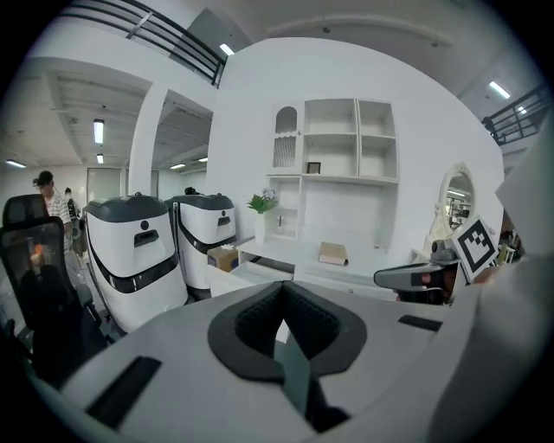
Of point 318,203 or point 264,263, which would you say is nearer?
point 264,263

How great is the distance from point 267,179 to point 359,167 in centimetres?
70.5

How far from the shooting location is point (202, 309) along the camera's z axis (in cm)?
6.2

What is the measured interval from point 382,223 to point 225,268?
130.7cm

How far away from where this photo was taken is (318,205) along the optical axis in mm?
1168

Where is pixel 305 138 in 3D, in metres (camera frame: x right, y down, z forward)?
(0.205, -0.648, 0.911)

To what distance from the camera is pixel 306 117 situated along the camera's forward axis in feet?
3.009

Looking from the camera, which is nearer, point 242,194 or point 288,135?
point 288,135

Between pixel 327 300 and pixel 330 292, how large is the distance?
1.3 cm

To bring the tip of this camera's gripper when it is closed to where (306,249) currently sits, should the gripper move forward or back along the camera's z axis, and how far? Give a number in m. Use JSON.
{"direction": "forward", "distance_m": 0.741}

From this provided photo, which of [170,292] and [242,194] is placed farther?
[242,194]

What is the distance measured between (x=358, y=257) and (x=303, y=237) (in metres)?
0.478

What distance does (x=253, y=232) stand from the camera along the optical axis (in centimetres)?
142.7

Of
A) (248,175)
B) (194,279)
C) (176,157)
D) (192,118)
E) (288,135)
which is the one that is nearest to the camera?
(288,135)

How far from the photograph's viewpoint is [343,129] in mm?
973

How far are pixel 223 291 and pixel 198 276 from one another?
63.1 centimetres

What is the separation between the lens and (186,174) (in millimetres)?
4507

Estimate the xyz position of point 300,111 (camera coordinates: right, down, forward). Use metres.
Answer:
(0.174, -0.871, 0.851)

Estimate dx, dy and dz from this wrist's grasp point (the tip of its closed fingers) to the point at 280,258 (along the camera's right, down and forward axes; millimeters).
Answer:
(4, 156, 604)

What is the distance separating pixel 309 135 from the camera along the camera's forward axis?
88.2cm

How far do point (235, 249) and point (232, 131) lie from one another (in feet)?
4.587

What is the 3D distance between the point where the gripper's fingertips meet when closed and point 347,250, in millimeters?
879

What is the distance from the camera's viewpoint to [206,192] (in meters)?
1.652

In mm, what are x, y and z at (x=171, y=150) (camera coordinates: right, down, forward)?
(-3148, -2063, 2946)

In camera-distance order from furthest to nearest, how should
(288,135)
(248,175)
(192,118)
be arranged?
(192,118)
(248,175)
(288,135)

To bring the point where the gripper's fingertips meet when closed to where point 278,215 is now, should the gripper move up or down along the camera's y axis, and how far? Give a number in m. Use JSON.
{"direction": "up", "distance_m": 0.105}

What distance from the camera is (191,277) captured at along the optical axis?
1.006 metres
